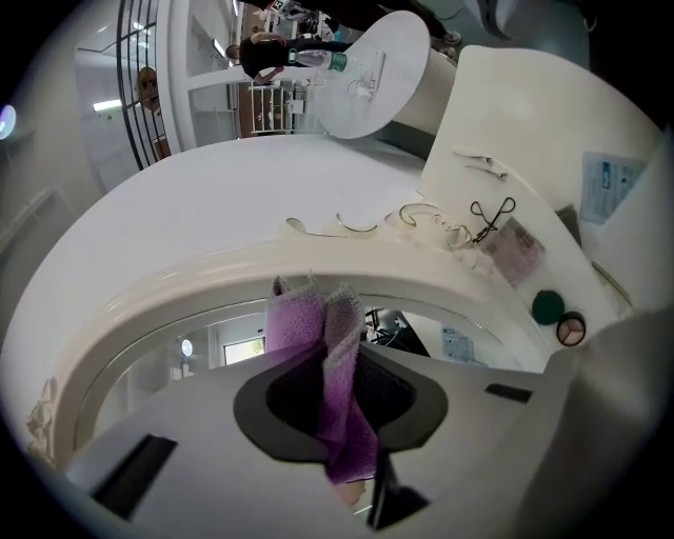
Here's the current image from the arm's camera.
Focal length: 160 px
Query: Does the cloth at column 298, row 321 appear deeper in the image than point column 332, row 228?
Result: no
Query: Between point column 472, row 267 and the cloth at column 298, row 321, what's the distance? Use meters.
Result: 0.235 m
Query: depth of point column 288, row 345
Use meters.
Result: 0.100 m
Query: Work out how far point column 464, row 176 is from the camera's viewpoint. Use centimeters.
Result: 22.1 cm
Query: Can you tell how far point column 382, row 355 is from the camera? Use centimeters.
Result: 8.3 cm
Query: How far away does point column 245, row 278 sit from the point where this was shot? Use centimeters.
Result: 11.9 cm
